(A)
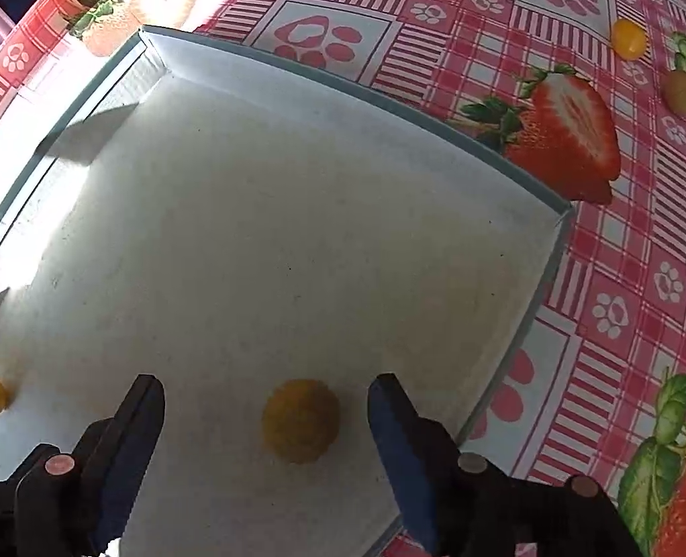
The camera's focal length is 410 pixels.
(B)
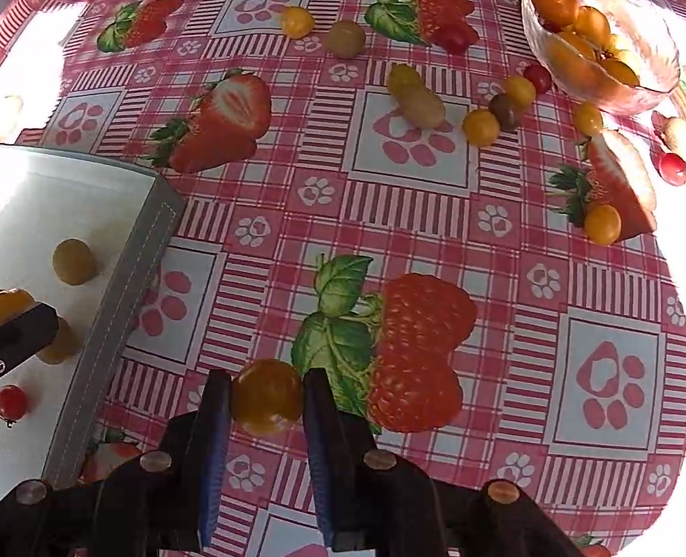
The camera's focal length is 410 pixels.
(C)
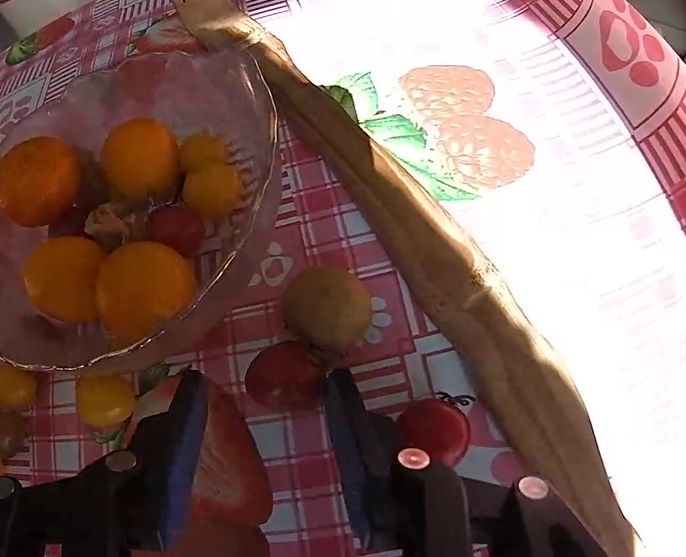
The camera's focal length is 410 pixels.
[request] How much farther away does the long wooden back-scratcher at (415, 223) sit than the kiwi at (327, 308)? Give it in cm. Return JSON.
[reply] {"value_cm": 2.1}
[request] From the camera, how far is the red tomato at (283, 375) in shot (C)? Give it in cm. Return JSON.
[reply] {"value_cm": 11.9}
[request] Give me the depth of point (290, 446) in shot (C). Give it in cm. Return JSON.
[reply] {"value_cm": 12.1}
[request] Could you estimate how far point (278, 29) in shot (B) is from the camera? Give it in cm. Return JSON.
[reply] {"value_cm": 26.4}
